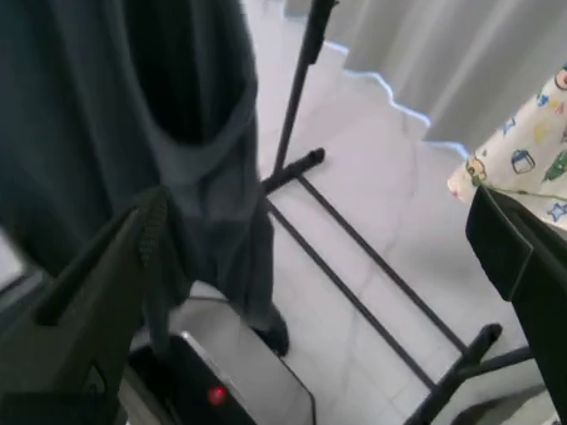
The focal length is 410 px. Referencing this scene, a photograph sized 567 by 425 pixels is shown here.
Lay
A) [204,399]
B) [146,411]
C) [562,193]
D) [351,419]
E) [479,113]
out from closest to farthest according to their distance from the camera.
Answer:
[146,411]
[562,193]
[204,399]
[351,419]
[479,113]

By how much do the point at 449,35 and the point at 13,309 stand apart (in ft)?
4.340

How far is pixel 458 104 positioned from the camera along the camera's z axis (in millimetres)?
1305

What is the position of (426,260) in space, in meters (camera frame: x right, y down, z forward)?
(0.421, 0.141, 1.185)

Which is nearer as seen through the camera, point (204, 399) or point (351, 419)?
point (204, 399)

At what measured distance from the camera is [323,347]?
1.014 meters

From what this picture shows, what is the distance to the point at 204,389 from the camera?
698 mm

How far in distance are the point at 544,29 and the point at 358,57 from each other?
2.042 feet

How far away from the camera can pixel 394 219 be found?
1.243 meters

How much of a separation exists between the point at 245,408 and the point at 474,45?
1.160m

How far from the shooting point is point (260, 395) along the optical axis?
705mm

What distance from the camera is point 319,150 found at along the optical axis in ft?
4.218

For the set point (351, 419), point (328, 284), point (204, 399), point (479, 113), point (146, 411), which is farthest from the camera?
point (479, 113)

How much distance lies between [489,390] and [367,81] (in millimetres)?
1099

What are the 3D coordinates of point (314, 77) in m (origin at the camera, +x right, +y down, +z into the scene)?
(0.117, -0.503, 1.500)

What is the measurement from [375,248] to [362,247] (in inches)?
1.58

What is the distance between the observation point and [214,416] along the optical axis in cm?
67.8

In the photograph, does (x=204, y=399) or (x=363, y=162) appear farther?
(x=363, y=162)

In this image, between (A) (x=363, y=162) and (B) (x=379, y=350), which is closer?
(B) (x=379, y=350)

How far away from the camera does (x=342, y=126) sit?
4.602ft

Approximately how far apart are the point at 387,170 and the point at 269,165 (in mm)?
393

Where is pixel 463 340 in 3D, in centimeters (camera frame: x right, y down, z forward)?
(48.0, 34.0, 107.4)

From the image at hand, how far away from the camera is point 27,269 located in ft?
1.024
